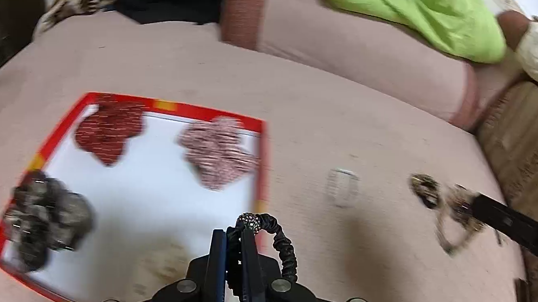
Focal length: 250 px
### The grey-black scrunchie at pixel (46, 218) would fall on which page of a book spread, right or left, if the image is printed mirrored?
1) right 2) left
1) right

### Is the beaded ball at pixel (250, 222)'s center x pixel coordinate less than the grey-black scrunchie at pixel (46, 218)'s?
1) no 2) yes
1) no

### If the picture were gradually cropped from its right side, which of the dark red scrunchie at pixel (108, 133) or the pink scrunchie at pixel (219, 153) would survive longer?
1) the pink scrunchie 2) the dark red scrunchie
2) the dark red scrunchie

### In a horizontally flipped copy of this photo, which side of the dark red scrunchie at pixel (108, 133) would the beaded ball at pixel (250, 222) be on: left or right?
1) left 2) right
1) left

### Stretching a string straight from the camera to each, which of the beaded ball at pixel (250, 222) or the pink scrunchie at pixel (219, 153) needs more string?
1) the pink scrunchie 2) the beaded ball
1) the pink scrunchie

